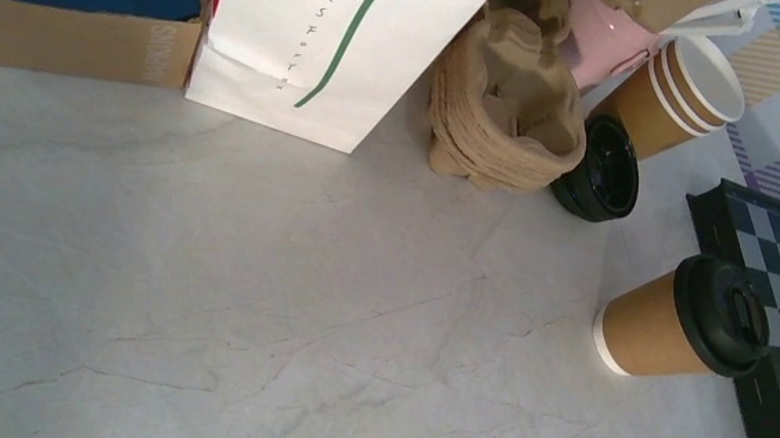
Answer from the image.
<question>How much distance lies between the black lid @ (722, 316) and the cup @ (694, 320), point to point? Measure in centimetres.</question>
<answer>1.7</answer>
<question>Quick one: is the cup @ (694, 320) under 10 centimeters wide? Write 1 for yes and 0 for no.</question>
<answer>1</answer>
